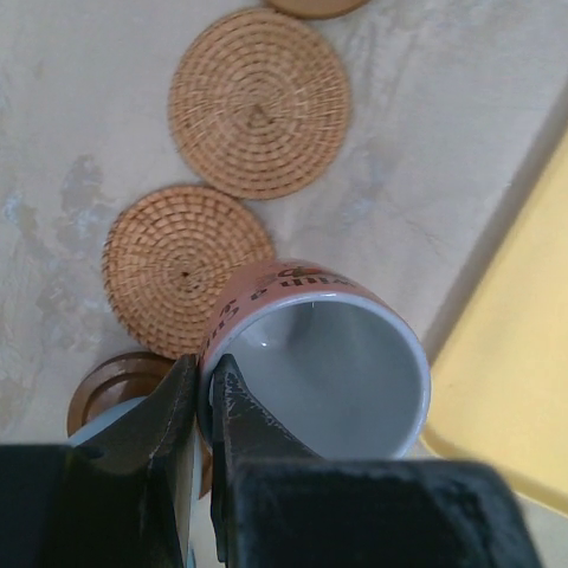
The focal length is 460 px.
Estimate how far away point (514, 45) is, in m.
0.229
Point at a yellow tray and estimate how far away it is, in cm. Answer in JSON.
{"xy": [520, 366], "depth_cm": 25.9}
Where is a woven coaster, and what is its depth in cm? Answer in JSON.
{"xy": [259, 94], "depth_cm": 24.8}
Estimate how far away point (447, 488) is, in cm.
3.2
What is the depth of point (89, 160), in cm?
27.6
